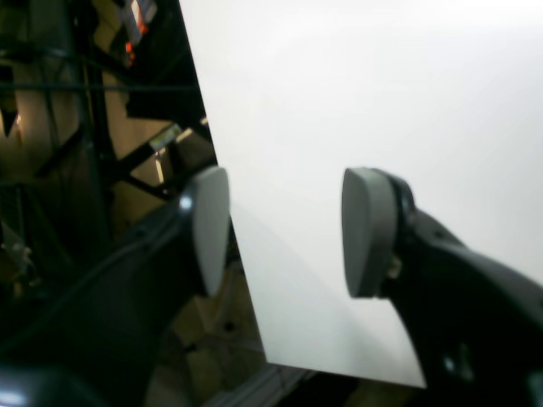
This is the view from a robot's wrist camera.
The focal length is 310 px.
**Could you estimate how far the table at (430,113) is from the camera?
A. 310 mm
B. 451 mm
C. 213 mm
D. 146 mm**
C.

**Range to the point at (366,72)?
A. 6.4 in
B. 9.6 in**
B.

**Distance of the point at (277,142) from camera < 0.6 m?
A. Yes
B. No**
A.

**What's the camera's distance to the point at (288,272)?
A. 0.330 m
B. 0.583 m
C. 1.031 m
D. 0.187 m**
A.

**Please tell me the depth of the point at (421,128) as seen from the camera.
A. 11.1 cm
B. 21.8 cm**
B.

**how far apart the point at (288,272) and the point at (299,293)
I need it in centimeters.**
2.5 cm.

